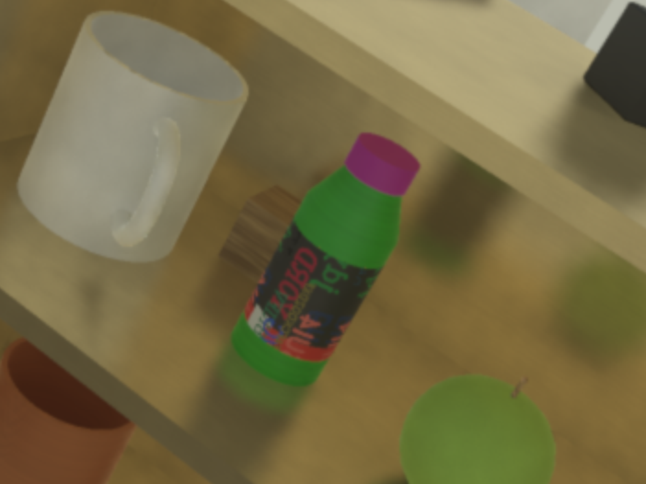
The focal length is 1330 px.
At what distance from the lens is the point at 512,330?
688 mm

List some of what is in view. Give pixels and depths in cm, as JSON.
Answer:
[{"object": "mug", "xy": [127, 135], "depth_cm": 59.6}]

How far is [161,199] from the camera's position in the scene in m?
0.573

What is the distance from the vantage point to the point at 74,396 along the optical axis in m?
0.736

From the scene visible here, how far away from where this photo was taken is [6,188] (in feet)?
2.081
